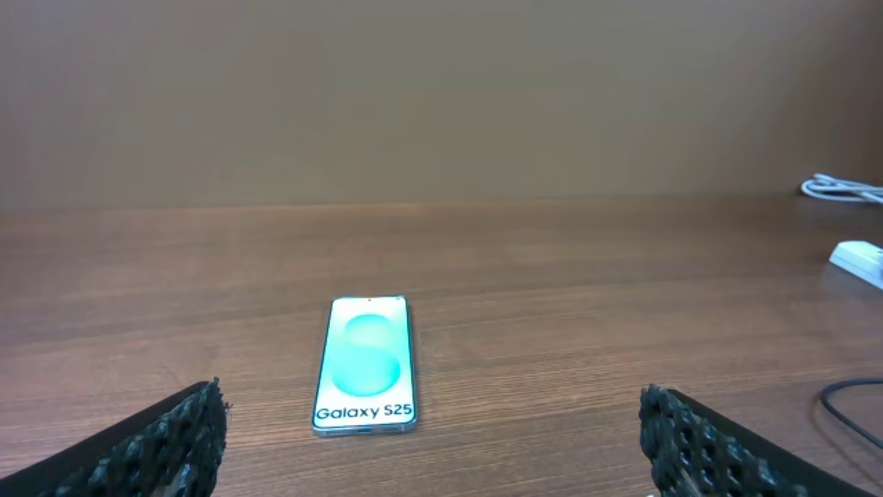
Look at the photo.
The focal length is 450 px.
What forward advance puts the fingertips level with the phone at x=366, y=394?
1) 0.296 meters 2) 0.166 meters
2)

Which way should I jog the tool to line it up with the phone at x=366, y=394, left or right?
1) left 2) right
1)

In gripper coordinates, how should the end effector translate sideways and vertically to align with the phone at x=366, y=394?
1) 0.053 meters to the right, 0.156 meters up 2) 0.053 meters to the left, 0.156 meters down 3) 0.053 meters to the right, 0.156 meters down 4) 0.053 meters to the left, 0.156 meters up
2)

